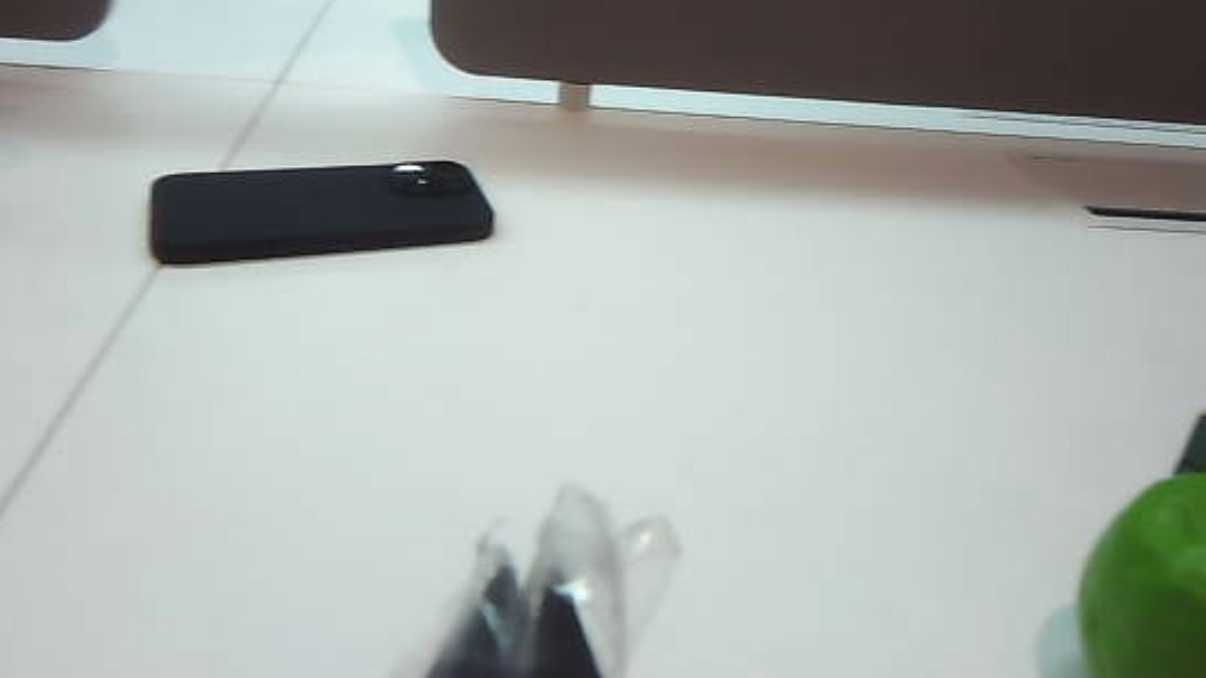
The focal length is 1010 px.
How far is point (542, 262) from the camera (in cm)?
50.6
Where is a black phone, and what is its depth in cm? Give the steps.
Location: (218, 215)
Edge pixels: (151, 220), (489, 203)
Apparent size = √((489 - 151)² + (220 - 203)²) = 338 px
Real size ≈ 16.1 cm
Depth = focal length · real size / apparent size = 1010 · 16.1 / 338 = 48.1 cm
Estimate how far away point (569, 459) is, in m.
0.373
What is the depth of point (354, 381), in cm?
40.1
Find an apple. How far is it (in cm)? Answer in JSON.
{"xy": [1198, 605], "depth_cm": 25.4}
